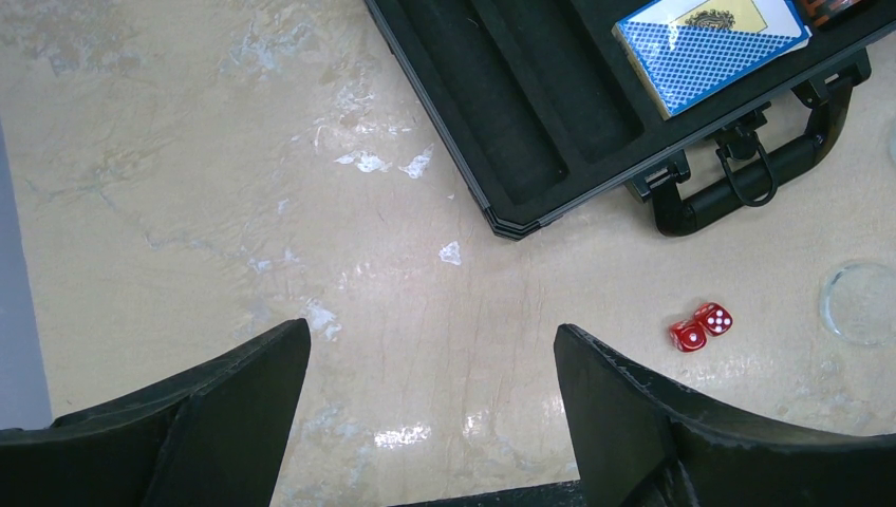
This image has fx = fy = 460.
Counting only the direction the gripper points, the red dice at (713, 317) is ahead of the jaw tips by 9 centimetres.
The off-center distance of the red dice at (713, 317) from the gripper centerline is 18 centimetres to the right.
